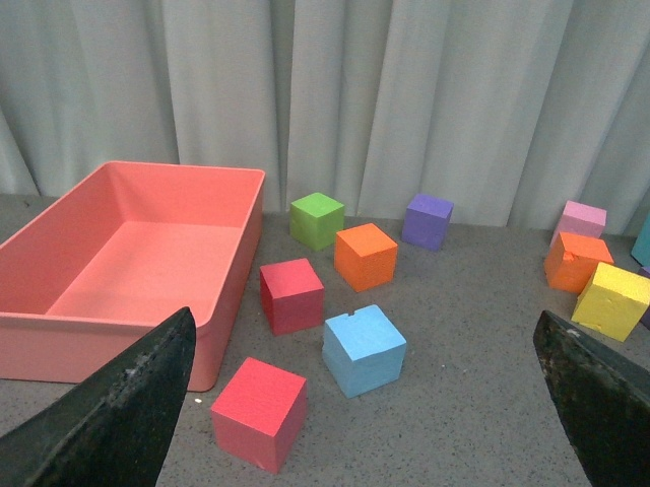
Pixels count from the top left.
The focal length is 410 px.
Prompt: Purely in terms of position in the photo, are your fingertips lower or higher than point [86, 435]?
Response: Higher.

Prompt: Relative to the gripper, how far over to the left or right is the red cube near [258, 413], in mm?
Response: Left: 63 mm.

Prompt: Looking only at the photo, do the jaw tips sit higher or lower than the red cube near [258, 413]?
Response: Higher.

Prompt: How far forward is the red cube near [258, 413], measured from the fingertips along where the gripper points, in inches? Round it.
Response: 5 in.

